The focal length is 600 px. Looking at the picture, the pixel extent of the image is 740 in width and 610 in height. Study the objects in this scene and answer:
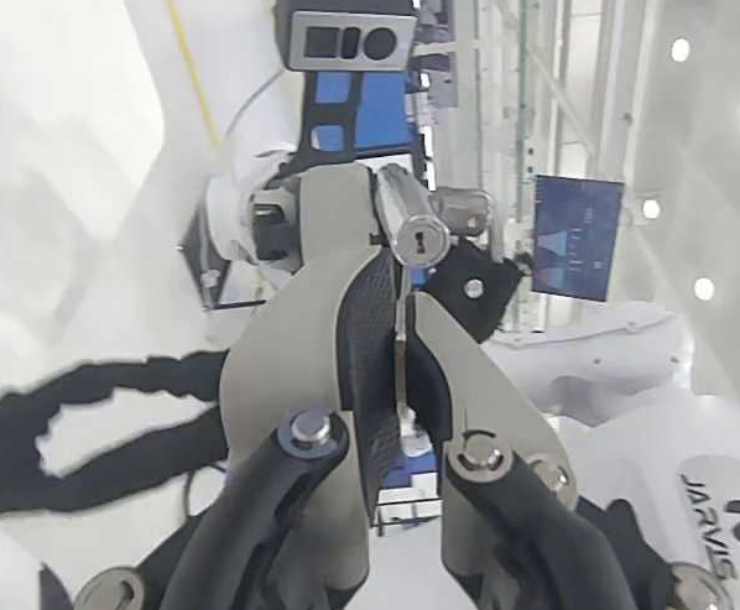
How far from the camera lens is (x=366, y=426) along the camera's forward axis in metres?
0.109

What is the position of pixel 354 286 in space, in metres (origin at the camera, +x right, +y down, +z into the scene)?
(-0.003, -0.003, 0.111)

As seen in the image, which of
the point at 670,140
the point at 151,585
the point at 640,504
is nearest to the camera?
the point at 151,585

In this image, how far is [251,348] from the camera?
0.107 metres

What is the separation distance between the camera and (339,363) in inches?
4.07

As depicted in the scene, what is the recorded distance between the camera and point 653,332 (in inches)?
20.34

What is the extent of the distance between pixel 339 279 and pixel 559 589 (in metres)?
0.064

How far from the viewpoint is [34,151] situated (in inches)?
17.30

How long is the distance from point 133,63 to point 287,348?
615mm

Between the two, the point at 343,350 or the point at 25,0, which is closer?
the point at 343,350

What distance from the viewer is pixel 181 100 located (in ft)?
9.282

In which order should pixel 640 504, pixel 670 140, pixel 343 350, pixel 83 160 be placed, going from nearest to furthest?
pixel 343 350, pixel 640 504, pixel 83 160, pixel 670 140

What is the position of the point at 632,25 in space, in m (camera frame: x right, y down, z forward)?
(2.219, -2.361, 4.791)

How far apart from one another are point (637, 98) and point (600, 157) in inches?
25.10

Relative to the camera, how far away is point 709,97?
4.399 m

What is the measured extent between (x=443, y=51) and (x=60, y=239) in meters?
5.819

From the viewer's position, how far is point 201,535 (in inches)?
3.12

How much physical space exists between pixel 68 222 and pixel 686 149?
210.59 inches

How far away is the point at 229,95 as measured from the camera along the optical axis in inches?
131.53

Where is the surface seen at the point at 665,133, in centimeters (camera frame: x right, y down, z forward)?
(258.3, -150.5, 500.6)

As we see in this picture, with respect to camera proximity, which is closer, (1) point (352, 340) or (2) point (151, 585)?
(2) point (151, 585)

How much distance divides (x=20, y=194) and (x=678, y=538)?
501mm
